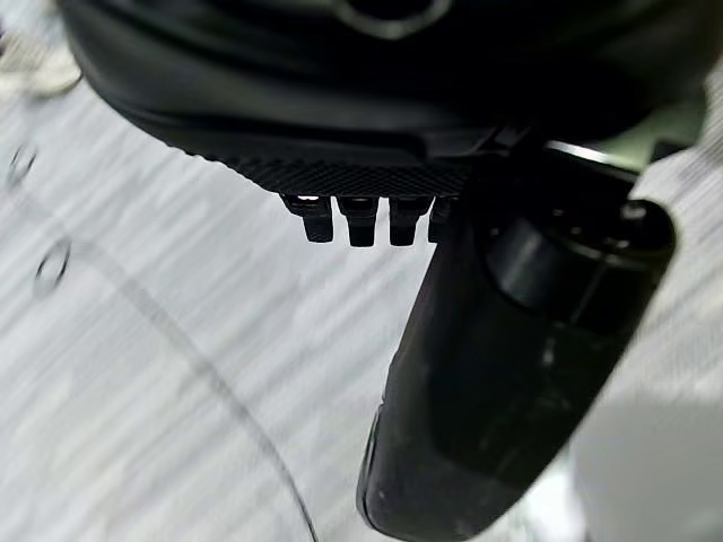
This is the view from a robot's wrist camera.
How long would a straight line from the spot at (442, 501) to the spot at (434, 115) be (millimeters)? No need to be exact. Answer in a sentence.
From the spot at (442, 501) to the spot at (434, 115) it is 99mm.
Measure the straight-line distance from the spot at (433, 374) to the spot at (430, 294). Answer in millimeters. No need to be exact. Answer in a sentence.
From the spot at (433, 374) to the spot at (430, 294) it is 17mm.
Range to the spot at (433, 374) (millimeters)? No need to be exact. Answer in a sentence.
From the lens, the spot at (433, 374) is about 70mm away.
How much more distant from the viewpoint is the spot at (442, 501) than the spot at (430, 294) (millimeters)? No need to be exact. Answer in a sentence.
The depth of the spot at (442, 501) exceeds that of the spot at (430, 294) by 31mm.
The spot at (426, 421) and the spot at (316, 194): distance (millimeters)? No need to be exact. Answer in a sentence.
The segment joining the spot at (426, 421) and the spot at (316, 194) has a length of 63mm.
